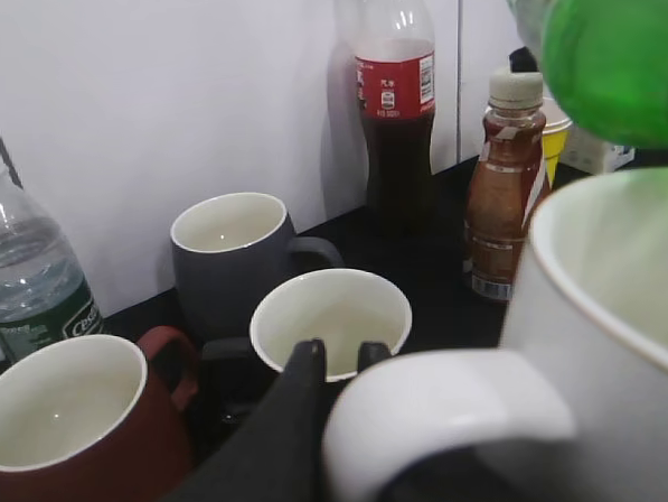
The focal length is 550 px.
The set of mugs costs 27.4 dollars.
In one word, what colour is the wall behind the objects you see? White
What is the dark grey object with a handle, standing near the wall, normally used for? It is normally used for drinking beverages such as coffee or tea.
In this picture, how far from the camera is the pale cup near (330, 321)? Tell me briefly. Around 11.8 inches.
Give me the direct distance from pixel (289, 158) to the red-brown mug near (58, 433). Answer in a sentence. That's roughly 10.4 inches.
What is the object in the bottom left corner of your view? It is a red-brown mug with a pale inside.
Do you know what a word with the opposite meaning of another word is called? An antonym
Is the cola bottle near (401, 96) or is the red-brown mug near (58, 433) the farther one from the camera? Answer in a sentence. That would be the cola bottle.
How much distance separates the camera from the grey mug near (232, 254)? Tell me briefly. Maybe 12.9 inches.
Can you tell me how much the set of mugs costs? The set of mugs costs 27.4 dollars.
